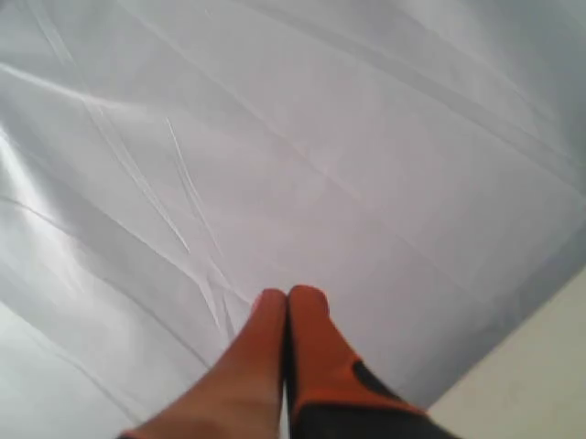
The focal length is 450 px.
Depth to the surface at (439, 52), please. Answer: roughly 612 millimeters
Could you estimate how far the surface at (80, 413) is from the camera? Answer: roughly 687 millimeters
depth from camera for the surface at (489, 260) Answer: roughly 665 millimeters
Report the depth value at the surface at (293, 267). Answer: roughly 669 millimeters
